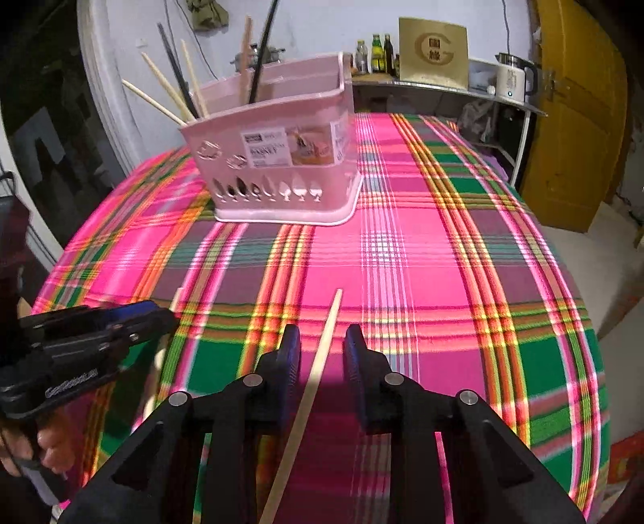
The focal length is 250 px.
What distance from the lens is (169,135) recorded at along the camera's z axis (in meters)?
0.967

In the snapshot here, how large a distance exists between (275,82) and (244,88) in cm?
3.1

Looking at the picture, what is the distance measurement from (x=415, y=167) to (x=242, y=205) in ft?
0.654

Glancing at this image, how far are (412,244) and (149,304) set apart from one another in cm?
21.0

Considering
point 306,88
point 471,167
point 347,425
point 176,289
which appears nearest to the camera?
point 347,425

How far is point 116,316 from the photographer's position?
0.444 ft

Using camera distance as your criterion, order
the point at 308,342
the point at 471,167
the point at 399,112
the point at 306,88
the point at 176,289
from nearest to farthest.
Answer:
the point at 308,342, the point at 306,88, the point at 176,289, the point at 471,167, the point at 399,112

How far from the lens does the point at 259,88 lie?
165mm

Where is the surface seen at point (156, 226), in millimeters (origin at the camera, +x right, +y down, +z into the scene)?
(-206, -55, 260)

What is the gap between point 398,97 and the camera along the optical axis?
1.056 m

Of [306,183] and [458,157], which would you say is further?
[458,157]

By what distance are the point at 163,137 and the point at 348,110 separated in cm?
124.4

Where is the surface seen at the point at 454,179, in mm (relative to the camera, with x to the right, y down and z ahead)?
(149, -101, 234)

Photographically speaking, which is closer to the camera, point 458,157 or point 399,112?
point 458,157

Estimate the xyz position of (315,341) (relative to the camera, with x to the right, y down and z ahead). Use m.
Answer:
(-0.003, 0.041, 0.141)

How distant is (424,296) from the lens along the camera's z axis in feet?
0.488

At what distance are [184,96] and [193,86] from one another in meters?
0.015

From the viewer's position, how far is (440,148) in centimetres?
29.5

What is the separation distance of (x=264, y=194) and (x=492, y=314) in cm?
20.1

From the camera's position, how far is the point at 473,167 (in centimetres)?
24.8

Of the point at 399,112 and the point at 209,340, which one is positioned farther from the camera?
the point at 399,112

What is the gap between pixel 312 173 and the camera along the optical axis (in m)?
0.179

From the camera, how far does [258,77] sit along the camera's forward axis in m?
0.148
